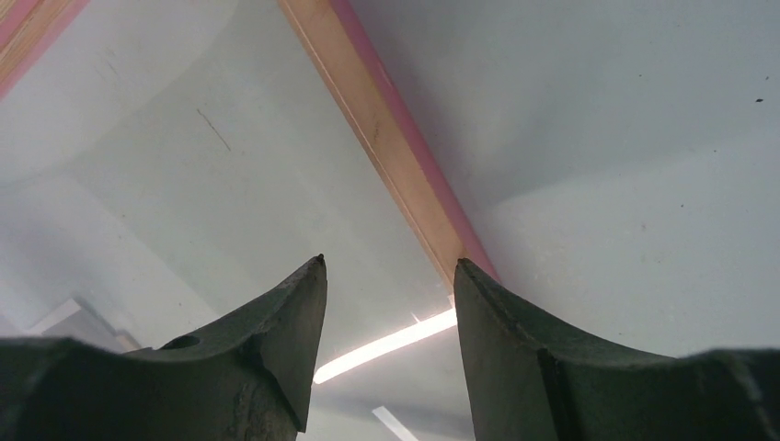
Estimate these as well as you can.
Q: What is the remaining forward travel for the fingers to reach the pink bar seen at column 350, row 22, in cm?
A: 6.0 cm
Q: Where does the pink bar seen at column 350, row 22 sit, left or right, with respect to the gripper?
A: Left
